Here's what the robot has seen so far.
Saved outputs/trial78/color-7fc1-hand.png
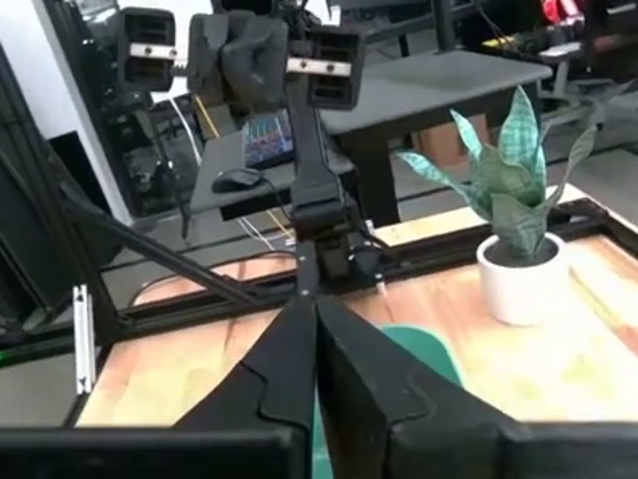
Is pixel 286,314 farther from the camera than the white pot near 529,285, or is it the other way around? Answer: The white pot near 529,285
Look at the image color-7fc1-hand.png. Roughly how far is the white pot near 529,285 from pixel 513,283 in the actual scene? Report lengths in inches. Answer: 0.6 in
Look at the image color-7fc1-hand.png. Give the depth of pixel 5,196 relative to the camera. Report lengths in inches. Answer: 107.0 in
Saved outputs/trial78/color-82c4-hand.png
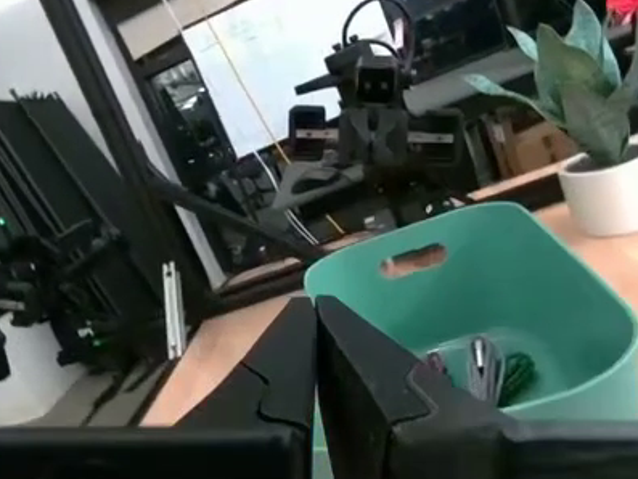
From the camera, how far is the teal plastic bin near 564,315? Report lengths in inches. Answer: 14.6 in
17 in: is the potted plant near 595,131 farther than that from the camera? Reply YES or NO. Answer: YES
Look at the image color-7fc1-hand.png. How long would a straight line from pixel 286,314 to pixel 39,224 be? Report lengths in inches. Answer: 128.4 in
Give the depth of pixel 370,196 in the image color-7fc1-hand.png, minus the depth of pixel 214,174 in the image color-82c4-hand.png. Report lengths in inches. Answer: -104.6 in
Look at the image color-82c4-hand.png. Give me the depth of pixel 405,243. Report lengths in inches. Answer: 18.7 in
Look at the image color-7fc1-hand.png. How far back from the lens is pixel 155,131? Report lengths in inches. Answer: 136.6 in
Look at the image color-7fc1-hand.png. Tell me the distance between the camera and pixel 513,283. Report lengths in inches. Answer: 23.6 in
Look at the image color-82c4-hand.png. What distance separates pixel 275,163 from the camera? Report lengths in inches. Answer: 128.4 in
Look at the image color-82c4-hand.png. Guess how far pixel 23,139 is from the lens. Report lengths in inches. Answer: 107.6 in
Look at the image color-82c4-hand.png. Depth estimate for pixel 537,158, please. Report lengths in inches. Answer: 90.3 in
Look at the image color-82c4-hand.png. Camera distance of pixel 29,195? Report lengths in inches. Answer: 105.6 in
